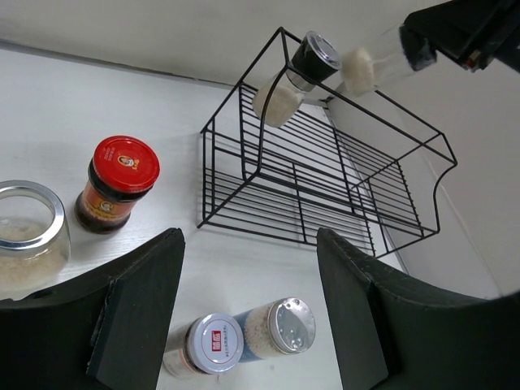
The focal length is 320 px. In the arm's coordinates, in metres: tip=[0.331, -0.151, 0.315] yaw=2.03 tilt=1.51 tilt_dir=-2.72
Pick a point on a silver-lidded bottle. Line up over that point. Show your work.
Silver-lidded bottle: at (314, 58)
Where the gripper would land: (106, 343)
Gap right in the picture ≈ 0.114 m
Gap up in the picture ≈ 0.306 m
Picture right, in the arm's axes = (cos(yaw), sin(yaw)) = (cos(2.03), sin(2.03)) = (-0.443, 0.896)
Picture up, in the arm's axes = (-sin(yaw), cos(yaw)) = (-0.896, -0.443)
Move = gap right · picture right + gap up · picture up = 0.114 · (-0.443, 0.896) + 0.306 · (-0.896, -0.443) = (-0.325, -0.033) m
Goal = tip + move = (0.331, -0.151) + (-0.325, -0.033) = (0.006, -0.184) m
Distance to move = √((-0.325)² + (-0.033)²) = 0.327 m
Lined up to begin with (within 0.02 m)? 0.327 ≥ 0.02, so no
